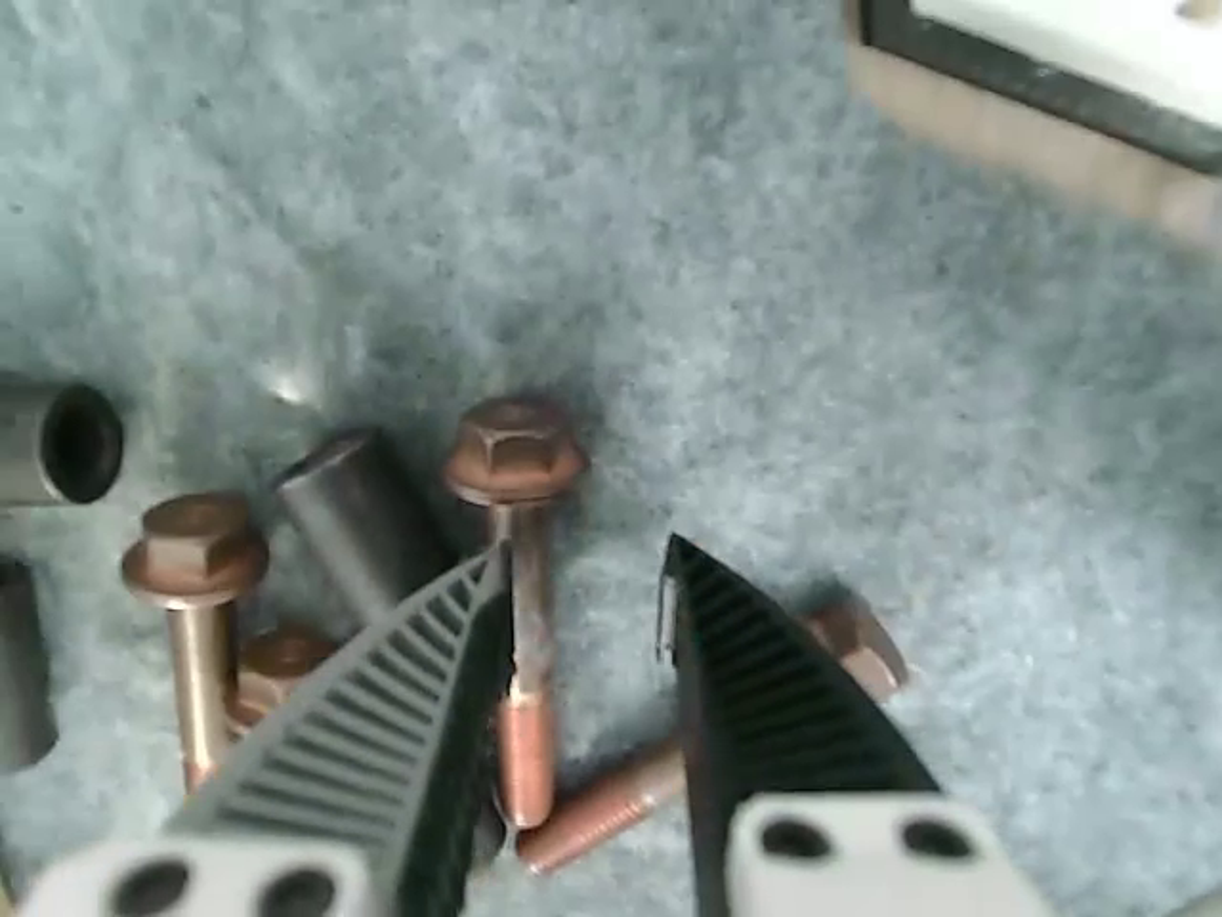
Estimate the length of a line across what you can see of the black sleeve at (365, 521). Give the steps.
Physical size: about 1.7 cm
Edge pixels: (316, 556), (413, 488)
Apparent size = sqrt((413 - 316)^2 + (556 - 488)^2) = 118 px
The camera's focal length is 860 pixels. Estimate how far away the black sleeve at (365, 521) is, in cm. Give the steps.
Distance = focal length * physical size / apparent size = 860 * 1.7 / 118 = 12.4 cm
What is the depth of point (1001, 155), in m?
0.108
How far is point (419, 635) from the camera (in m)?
0.102
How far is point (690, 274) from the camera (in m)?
0.117
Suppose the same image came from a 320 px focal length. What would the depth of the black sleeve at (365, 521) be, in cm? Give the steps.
Distance = focal length * physical size / apparent size = 320 * 1.7 / 118 = 4.6 cm
